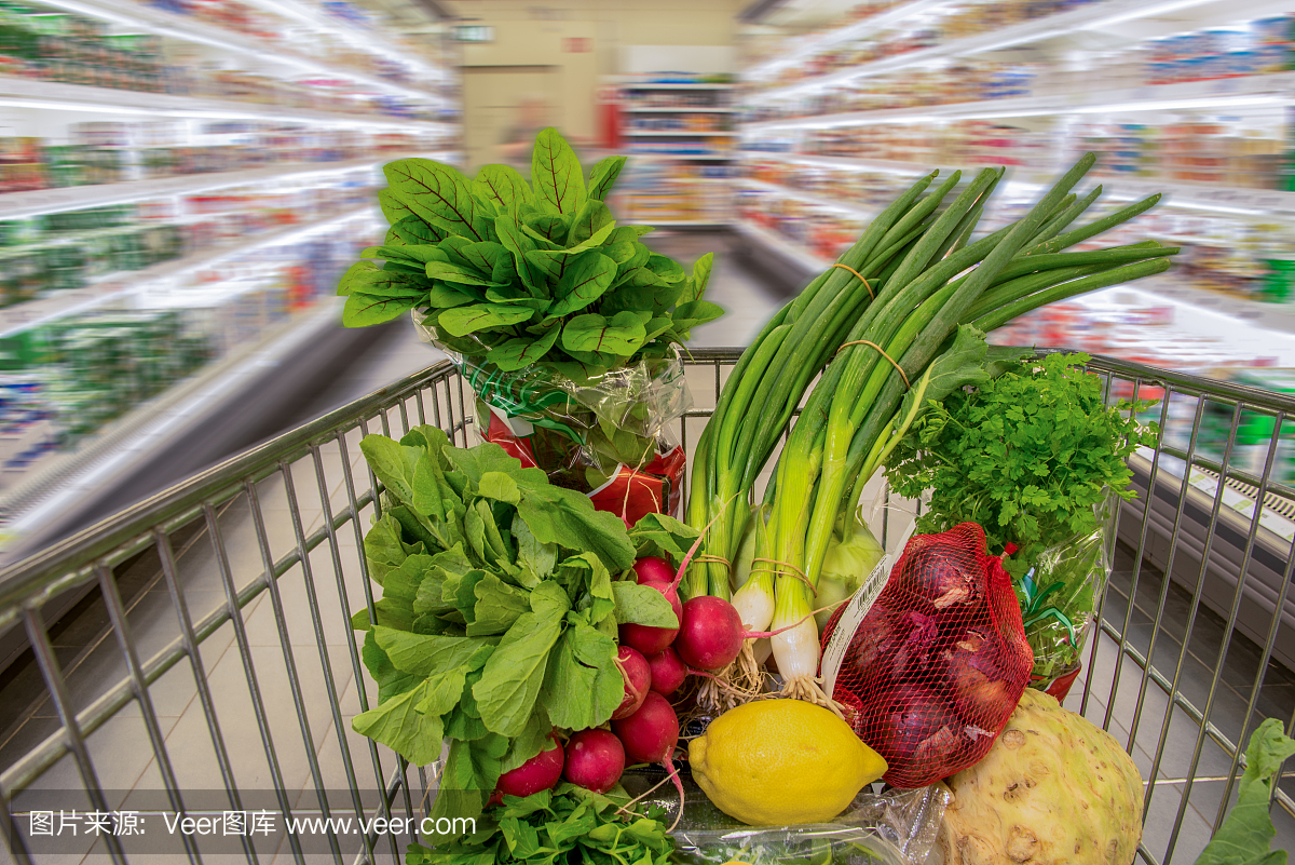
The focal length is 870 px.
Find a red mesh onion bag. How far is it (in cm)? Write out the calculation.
Position in the image: (937, 658)
Edges: (905, 785), (970, 524)
Size in pixels = √((970 - 905)² + (785 - 524)²) = 269 px
Real size ≈ 13.8 cm
Depth = focal length × real size / size in pixels = 870 × 13.8 / 269 = 44.6 cm
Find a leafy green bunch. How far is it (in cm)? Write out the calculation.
Position in the image: (494, 609)
Edges: (479, 811), (494, 446)
Size in pixels = √((494 - 479)² + (811 - 446)²) = 365 px
Real size ≈ 17.1 cm
Depth = focal length × real size / size in pixels = 870 × 17.1 / 365 = 40.8 cm
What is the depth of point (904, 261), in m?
0.604
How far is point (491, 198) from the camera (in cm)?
51.4
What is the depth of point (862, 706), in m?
0.469
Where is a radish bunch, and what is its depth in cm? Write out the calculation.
Position in the image: (634, 713)
Edges: (532, 793), (713, 598)
Size in pixels = √((713 - 532)² + (793 - 598)²) = 266 px
Real size ≈ 13.0 cm
Depth = focal length × real size / size in pixels = 870 × 13.0 / 266 = 42.5 cm
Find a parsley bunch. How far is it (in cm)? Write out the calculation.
Position in the image: (1022, 455)
Edges: (895, 488), (1154, 423)
Size in pixels = √((1154 - 895)² + (488 - 423)²) = 267 px
Real size ≈ 14.9 cm
Depth = focal length × real size / size in pixels = 870 × 14.9 / 267 = 48.6 cm
